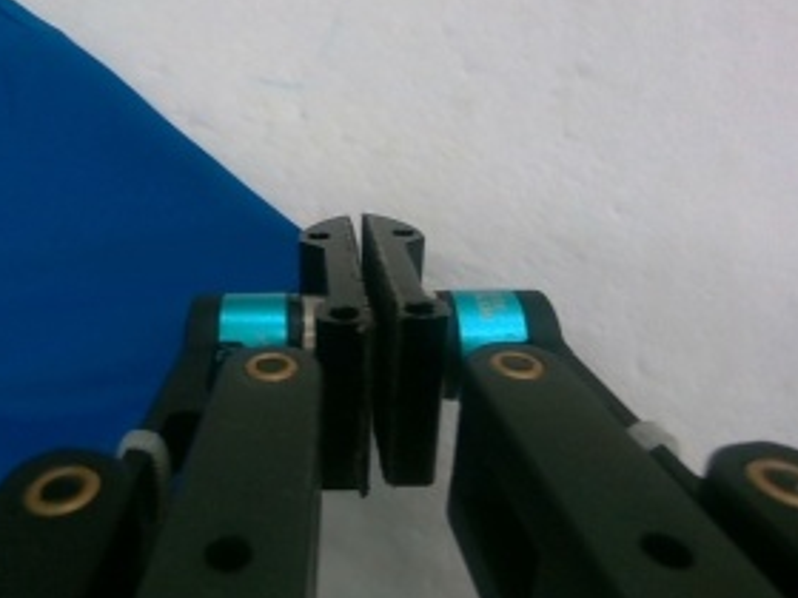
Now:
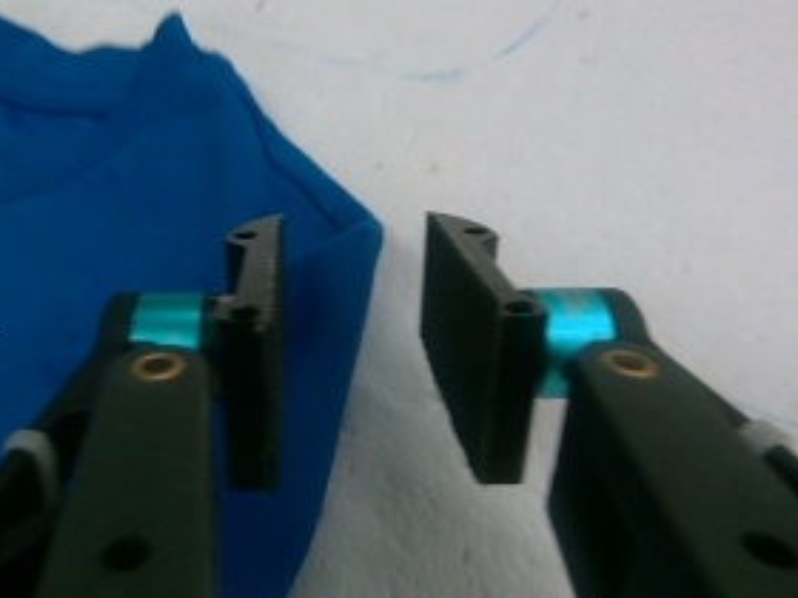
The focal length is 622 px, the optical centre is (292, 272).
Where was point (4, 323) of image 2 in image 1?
out of view
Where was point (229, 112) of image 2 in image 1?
out of view
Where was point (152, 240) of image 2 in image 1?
out of view
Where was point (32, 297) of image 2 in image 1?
out of view
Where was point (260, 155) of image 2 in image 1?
out of view
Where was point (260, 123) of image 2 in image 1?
out of view
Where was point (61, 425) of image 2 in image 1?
on the gripper
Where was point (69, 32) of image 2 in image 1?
out of view
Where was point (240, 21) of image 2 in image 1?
out of view
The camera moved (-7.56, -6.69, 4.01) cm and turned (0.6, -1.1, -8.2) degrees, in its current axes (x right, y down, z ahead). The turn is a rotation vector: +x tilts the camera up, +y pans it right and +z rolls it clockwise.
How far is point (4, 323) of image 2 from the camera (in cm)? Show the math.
Same point in image 1: out of view, so can't triangulate
Depth by eye ≈ 13.7 cm
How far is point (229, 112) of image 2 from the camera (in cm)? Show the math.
Same point in image 1: out of view, so can't triangulate
Depth by eye ≈ 14.3 cm
